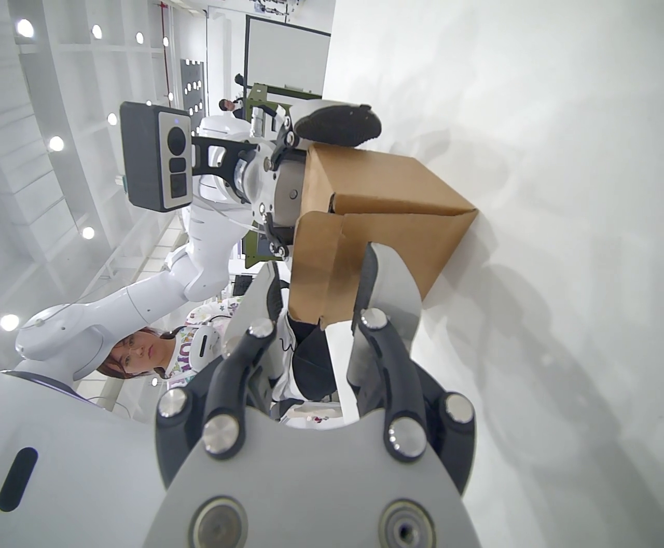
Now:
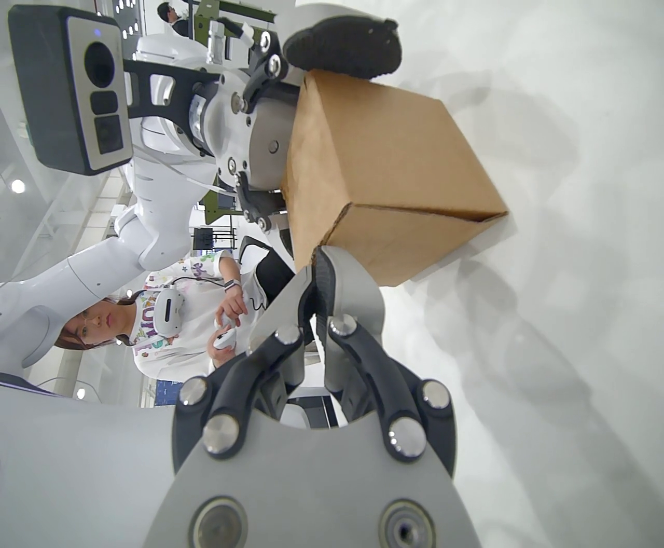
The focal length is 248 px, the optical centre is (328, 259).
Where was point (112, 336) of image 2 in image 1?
[151, 367]
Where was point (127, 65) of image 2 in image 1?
[194, 140]
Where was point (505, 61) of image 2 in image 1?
[457, 120]
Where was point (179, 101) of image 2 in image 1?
[228, 164]
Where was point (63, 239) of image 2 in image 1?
[120, 281]
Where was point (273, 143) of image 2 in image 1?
[293, 192]
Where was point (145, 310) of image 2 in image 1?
[183, 345]
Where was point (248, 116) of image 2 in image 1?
[274, 173]
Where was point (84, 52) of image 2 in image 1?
[168, 133]
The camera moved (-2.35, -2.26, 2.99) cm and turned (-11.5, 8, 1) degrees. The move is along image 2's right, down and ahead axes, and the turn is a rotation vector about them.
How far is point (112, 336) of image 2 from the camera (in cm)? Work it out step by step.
Same point in image 1: (151, 367)
Lens distortion: too large to triangulate
Depth by eye ≈ 75.6 cm
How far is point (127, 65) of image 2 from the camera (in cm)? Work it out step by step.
Same point in image 1: (194, 140)
Lens distortion: too large to triangulate
Depth by eye ≈ 13.2 cm
